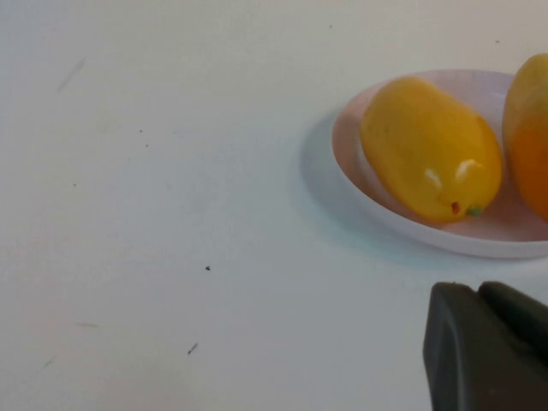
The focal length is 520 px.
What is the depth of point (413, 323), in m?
0.253
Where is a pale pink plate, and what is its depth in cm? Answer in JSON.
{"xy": [507, 231], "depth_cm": 29.4}
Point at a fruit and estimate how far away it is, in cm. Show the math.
Location: (432, 151)
Edge pixels: (398, 200), (463, 103)
Apparent span = sqrt((463 - 398)^2 + (200 - 103)^2) = 117 px
Real span: about 6.7 cm
Depth = focal length * real span / apparent span = 520 * 6.7 / 117 = 29.8 cm
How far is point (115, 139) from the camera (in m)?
0.384
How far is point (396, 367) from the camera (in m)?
0.236
